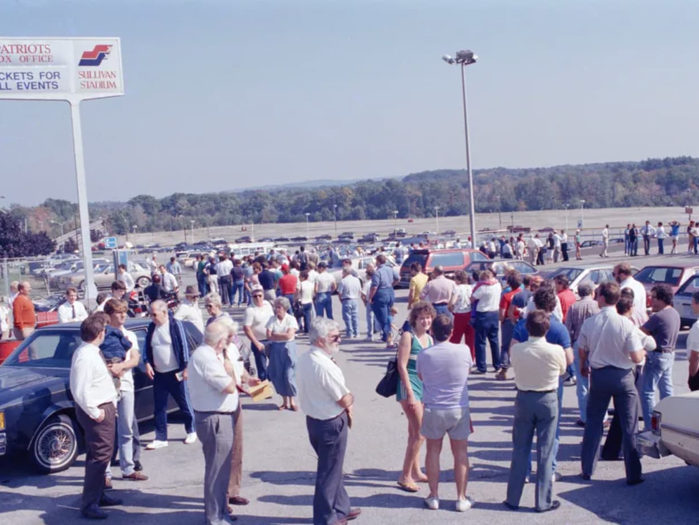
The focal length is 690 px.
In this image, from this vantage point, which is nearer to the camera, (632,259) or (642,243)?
(632,259)

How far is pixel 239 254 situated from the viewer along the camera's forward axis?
169 ft

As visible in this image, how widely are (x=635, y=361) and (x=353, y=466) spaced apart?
119 inches

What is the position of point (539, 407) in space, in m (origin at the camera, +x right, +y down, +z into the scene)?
(1.59, 1.21, 5.78)

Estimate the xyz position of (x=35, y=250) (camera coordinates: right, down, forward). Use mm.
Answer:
(-23675, -872, 52518)

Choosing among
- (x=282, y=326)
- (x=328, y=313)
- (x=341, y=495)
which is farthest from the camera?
(x=328, y=313)

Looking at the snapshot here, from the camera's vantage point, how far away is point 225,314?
6620 mm

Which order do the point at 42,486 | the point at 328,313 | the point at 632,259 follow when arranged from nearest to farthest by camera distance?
the point at 42,486 < the point at 328,313 < the point at 632,259

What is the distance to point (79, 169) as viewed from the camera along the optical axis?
21981mm

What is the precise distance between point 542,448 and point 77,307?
870 cm

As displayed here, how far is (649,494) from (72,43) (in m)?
21.6

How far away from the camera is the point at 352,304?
1534cm

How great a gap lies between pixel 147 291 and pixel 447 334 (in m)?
12.7

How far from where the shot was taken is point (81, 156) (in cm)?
2196

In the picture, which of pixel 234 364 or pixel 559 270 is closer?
pixel 234 364

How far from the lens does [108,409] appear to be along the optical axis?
609 cm

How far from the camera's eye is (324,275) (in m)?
15.6

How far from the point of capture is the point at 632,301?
6.67 meters

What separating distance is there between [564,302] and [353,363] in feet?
15.5

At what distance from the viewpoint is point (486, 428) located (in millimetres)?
8377

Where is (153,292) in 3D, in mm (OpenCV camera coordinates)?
(-4739, 718, 16791)

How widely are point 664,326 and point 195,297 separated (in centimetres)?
644

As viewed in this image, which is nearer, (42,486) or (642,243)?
(42,486)
